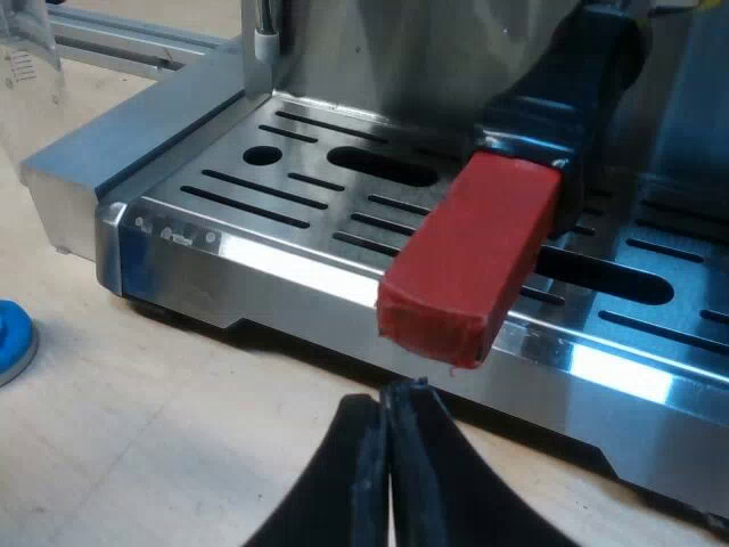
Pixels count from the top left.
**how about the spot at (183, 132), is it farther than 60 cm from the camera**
no

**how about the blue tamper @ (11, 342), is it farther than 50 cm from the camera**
no

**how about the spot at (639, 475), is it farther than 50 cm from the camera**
no

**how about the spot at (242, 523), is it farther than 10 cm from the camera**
yes

